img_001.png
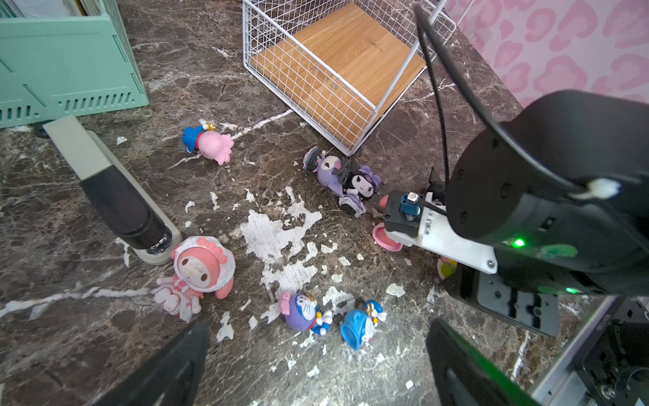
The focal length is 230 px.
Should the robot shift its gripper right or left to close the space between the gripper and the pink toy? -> left
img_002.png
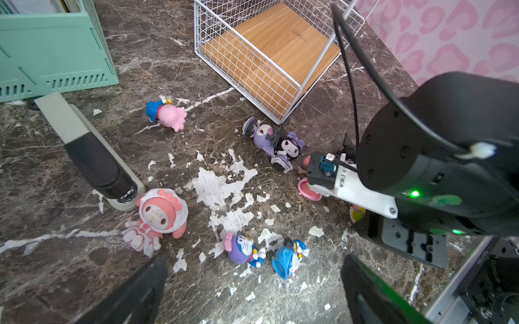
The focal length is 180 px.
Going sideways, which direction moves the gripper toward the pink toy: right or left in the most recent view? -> left
